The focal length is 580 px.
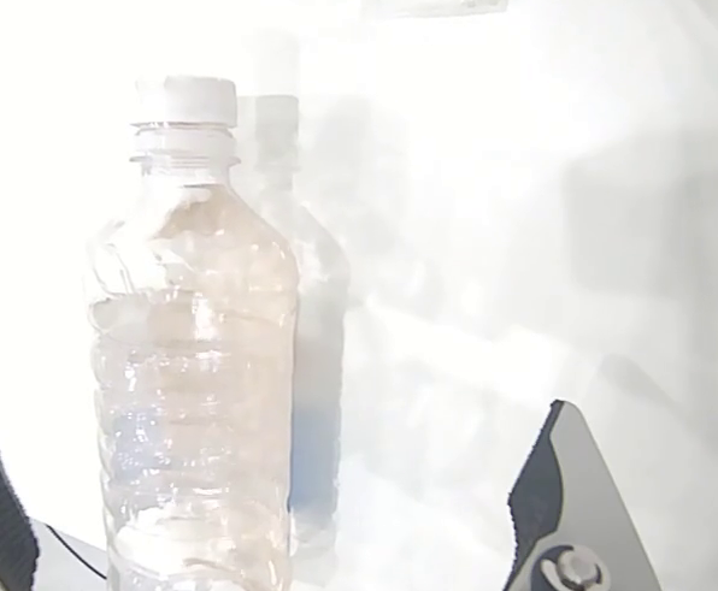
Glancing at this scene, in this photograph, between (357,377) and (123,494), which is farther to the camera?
(357,377)

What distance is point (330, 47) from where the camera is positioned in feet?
0.58

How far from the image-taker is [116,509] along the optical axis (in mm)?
167

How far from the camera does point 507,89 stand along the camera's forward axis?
6.42 inches

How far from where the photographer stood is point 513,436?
0.591ft

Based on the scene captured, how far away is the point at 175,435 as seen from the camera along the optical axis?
0.528 ft

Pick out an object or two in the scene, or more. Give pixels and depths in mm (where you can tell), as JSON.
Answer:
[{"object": "clear bottle", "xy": [190, 386]}, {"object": "white counter", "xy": [594, 338], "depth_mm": 167}]

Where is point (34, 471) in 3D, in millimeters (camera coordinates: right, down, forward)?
(-169, 90, 270)

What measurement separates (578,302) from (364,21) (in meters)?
0.10

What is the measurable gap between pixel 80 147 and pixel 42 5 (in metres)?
0.05

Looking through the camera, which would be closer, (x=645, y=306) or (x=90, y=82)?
(x=645, y=306)

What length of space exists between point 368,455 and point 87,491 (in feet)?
0.51

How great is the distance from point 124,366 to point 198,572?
0.07 metres

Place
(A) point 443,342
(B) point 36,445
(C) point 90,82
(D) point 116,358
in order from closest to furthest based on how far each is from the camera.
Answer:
1. (D) point 116,358
2. (A) point 443,342
3. (C) point 90,82
4. (B) point 36,445

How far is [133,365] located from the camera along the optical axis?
158 mm

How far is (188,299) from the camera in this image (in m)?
0.16

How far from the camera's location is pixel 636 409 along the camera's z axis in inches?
6.57

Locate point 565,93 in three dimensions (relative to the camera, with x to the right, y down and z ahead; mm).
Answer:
(51, -50, 159)
